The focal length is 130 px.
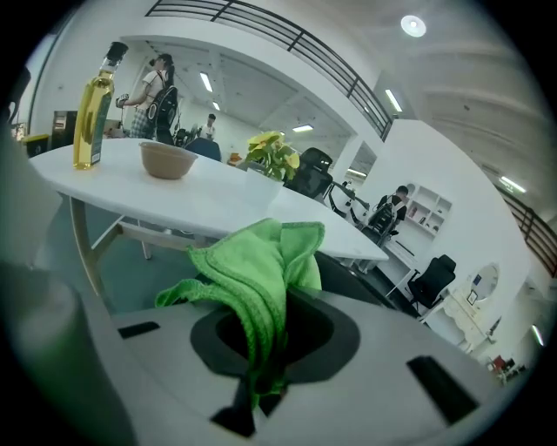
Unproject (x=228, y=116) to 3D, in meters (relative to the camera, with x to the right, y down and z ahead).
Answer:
(-2.375, -4.971, 5.065)

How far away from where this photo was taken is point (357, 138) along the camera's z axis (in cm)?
225.5

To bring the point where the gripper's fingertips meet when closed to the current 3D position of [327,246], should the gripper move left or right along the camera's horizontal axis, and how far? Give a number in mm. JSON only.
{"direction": "right", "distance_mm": 112}

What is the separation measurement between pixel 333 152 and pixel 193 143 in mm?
4717

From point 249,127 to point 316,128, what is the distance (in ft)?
12.825

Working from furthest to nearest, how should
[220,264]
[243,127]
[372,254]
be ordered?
[243,127], [372,254], [220,264]

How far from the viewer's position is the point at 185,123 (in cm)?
441.9

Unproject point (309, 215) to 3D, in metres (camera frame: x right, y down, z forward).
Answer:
(0.103, -0.015, 0.424)

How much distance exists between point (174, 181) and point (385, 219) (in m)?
2.199

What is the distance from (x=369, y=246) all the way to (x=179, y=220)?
1.895ft

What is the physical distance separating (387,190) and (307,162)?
7.478ft

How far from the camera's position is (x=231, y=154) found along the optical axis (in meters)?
6.044

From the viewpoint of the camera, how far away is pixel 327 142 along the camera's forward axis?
394.4 cm

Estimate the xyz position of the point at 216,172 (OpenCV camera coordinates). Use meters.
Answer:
(-0.197, -0.154, 0.381)

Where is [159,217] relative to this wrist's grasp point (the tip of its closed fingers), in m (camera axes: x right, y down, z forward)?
(-0.126, -0.056, 0.011)

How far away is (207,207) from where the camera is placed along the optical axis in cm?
17.8

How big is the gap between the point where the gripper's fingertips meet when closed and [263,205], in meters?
0.187

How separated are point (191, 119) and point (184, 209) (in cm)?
737.5

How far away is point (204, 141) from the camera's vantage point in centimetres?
127.3

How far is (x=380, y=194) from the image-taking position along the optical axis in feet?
7.640

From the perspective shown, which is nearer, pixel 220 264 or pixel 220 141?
pixel 220 264

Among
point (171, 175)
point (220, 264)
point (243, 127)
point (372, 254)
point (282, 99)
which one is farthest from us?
point (243, 127)

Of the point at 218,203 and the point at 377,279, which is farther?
the point at 377,279

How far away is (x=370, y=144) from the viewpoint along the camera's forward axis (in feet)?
7.789

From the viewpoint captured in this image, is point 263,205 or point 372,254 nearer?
point 263,205

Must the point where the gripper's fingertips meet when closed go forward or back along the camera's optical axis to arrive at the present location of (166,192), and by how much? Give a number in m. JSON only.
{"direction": "forward", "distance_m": 0.050}

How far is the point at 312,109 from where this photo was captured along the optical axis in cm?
248.5
